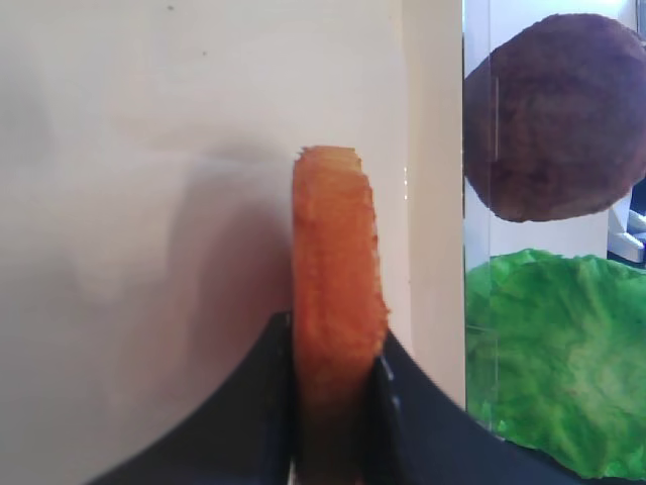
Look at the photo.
Q1. How far away from the viewer does the spot at pixel <508, 83> sit, in inches?
A1. about 8.7 inches

Q2. From this vantage point, how far off is the spot at pixel <257, 353>, in inches?
A2. about 3.8 inches

Q3. Given the spot at pixel <447, 377> and the spot at pixel <294, 455>, return the one farther from the camera.
A3. the spot at pixel <447, 377>

Q4. Could you estimate how far the spot at pixel <303, 171> is from the camera, in inches?
A4. about 4.0 inches

Q5. How far is the spot at pixel <367, 193> from where the picture was taken, in inches?
A5. about 3.8 inches

Q6. Need depth of the spot at pixel <172, 266> from the camera. Give it in inches.
A6. about 5.4 inches

